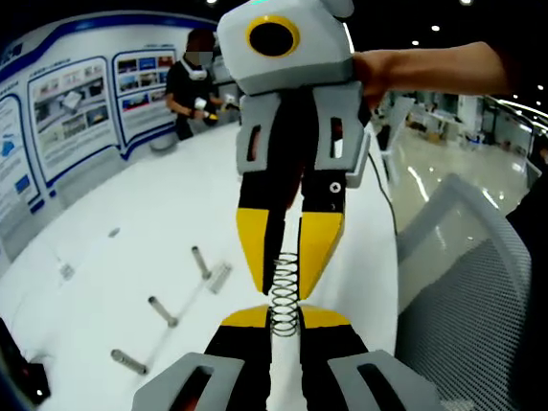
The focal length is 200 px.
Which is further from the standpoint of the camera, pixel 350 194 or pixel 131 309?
pixel 350 194

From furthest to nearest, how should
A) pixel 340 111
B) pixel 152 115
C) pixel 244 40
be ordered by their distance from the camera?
pixel 152 115 > pixel 340 111 > pixel 244 40

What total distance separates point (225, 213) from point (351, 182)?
0.357 metres

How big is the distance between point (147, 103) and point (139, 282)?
2.396 m

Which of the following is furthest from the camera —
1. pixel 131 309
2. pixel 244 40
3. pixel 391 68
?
pixel 131 309

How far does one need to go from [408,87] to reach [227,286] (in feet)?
1.082

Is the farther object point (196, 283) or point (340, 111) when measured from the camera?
point (196, 283)

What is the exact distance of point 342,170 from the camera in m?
0.096

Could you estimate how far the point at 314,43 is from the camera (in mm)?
78

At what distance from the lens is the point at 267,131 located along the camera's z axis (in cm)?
11.7

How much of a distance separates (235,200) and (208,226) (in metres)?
0.101

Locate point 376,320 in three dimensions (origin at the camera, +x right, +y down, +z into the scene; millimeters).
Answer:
(123, 139, 195)

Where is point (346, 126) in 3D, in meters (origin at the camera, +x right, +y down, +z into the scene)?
(0.039, -0.043, 0.100)

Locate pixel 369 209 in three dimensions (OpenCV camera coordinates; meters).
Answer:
(0.199, 0.007, 0.393)

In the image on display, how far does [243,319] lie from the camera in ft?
0.268

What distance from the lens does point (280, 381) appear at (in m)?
0.149

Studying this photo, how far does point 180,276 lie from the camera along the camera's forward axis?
282 mm

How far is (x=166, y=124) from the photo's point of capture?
218.5 centimetres

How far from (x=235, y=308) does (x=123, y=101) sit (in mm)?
2375

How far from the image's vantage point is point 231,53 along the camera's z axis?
0.088 meters

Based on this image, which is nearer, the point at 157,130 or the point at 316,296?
the point at 316,296

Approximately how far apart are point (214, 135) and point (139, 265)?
1.081m

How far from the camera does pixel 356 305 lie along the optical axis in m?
0.220
